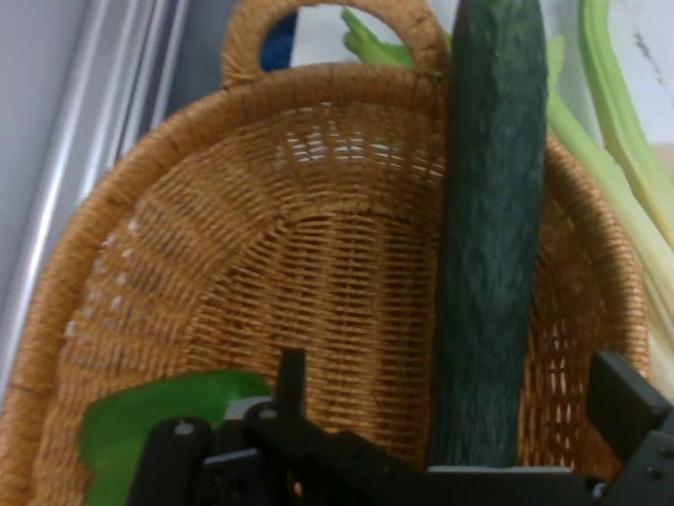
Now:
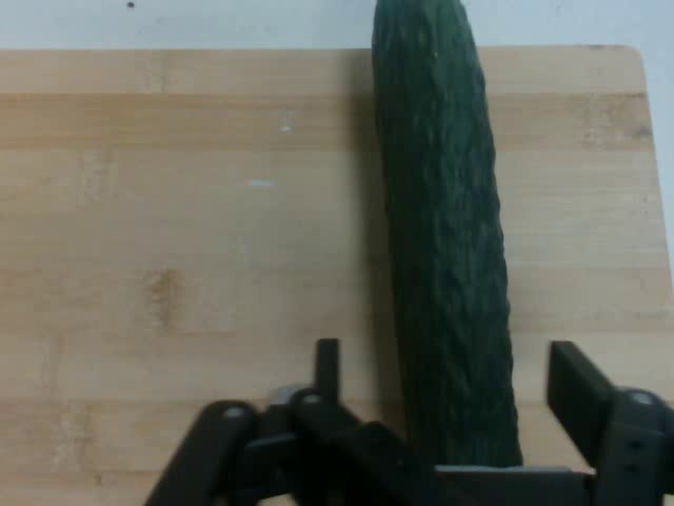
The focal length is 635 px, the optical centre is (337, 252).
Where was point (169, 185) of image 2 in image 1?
out of view
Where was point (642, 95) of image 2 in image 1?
out of view
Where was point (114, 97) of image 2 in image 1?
out of view
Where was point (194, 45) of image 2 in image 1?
out of view
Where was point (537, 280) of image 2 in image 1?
out of view
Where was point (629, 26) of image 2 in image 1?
out of view
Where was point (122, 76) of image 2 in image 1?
out of view
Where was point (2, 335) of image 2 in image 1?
out of view
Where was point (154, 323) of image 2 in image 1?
out of view
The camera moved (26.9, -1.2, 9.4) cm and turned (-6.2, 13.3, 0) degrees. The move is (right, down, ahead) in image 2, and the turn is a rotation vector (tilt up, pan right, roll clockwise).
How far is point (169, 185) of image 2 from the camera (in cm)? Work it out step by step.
Same point in image 1: out of view, so can't triangulate
Depth by eye ≈ 25.2 cm
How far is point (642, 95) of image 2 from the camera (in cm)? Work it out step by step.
Same point in image 1: out of view, so can't triangulate
Depth by eye ≈ 26.1 cm
